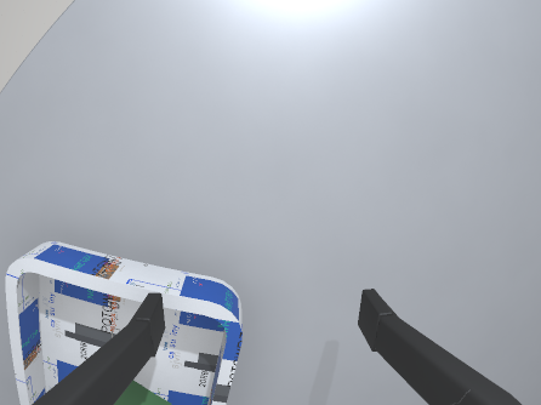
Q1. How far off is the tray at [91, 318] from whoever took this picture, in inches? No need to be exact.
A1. Roughly 8 inches.

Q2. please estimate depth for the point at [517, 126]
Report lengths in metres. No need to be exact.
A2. Roughly 0.20 metres.

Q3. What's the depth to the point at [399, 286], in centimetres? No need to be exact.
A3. Roughly 21 centimetres.

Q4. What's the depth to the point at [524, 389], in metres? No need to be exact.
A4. Roughly 0.25 metres.

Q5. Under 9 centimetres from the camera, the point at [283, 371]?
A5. No.

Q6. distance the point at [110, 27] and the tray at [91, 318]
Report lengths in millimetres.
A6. Roughly 171 millimetres.

